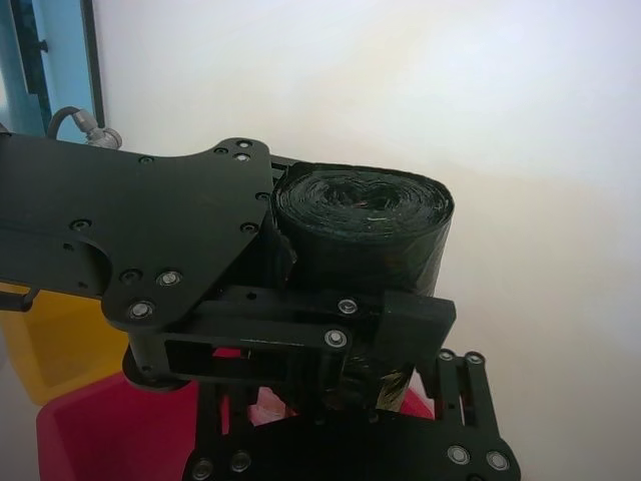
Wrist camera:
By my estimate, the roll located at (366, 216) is 10.3 cm from the camera.
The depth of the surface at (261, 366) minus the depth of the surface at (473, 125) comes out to -14.1 cm.
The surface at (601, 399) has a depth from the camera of 22.8 cm.
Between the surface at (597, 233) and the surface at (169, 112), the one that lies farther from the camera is the surface at (169, 112).
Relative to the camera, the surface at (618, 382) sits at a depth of 21.8 cm.
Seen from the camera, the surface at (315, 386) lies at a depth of 10.6 cm.
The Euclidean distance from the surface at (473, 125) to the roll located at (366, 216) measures 18.2 cm.
